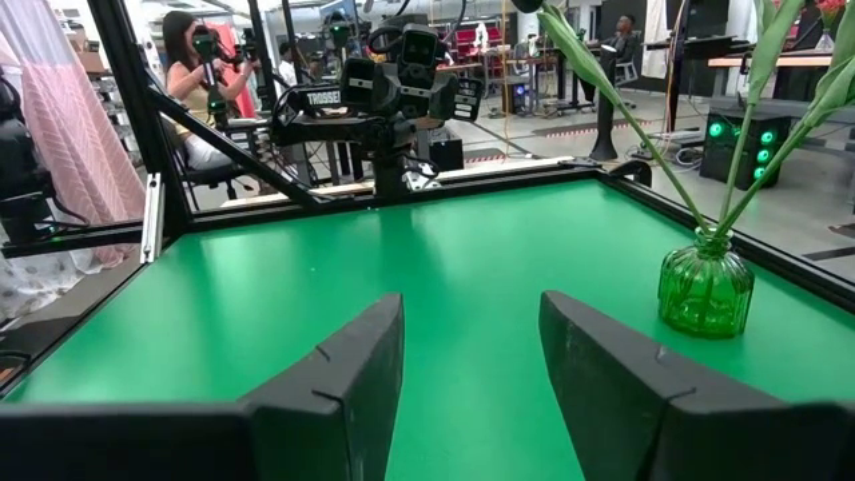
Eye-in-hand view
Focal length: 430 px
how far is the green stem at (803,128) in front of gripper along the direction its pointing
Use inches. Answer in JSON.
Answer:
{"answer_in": 8}
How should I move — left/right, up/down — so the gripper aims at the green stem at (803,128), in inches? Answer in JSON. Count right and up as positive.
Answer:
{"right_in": 10, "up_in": 1}
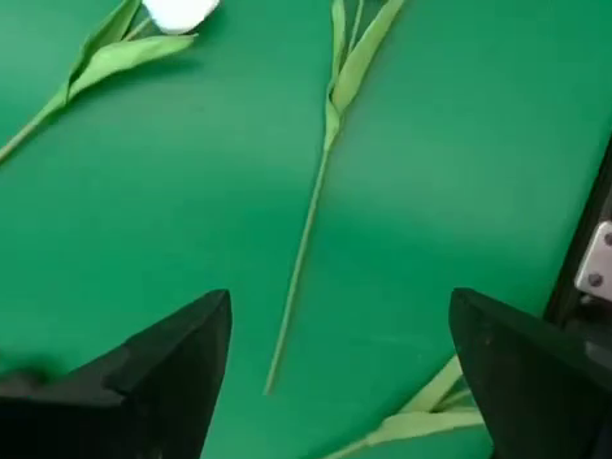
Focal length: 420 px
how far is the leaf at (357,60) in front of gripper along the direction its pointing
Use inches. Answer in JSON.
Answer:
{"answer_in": 9}
